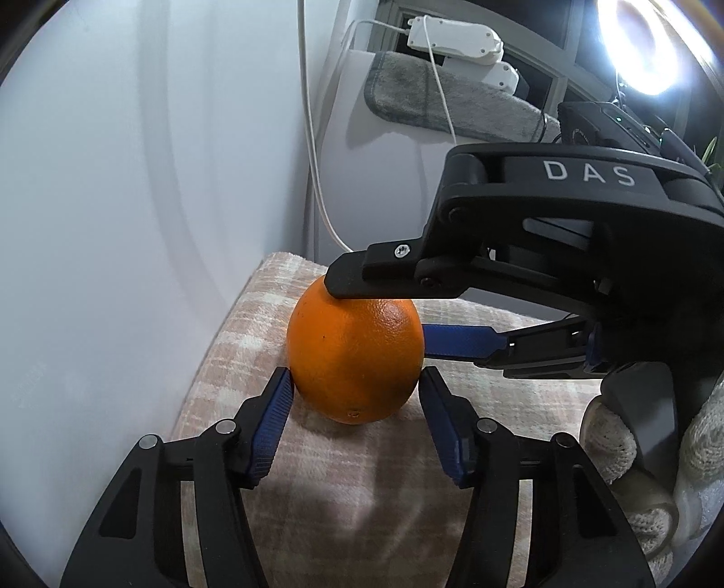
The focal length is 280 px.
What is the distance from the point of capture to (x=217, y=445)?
6.3 centimetres

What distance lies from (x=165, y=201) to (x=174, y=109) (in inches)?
1.47

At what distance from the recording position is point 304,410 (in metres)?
0.138

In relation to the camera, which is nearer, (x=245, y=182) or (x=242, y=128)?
(x=242, y=128)

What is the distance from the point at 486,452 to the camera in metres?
0.063

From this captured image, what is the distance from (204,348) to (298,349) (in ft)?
0.257

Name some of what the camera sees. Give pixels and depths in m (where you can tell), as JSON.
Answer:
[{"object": "grey towel", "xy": [468, 104], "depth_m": 0.238}, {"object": "pink plaid cloth", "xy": [343, 474], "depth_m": 0.116}, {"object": "white wall", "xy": [135, 203], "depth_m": 0.069}, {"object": "bright lamp", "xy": [642, 40]}, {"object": "orange", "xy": [355, 353], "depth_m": 0.100}]

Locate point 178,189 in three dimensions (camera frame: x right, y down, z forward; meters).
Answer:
(-0.075, -0.047, 0.092)

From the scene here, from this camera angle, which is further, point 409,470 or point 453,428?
point 409,470

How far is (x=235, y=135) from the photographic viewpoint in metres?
0.124

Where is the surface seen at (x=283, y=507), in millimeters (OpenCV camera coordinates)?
(-33, 94, 98)

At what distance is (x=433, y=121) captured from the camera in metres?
0.258

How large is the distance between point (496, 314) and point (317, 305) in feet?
0.588

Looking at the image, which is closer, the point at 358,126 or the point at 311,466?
the point at 311,466

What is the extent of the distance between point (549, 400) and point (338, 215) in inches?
12.77

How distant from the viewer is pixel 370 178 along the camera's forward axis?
0.325m

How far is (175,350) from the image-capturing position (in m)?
0.115

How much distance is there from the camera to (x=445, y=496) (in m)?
0.112
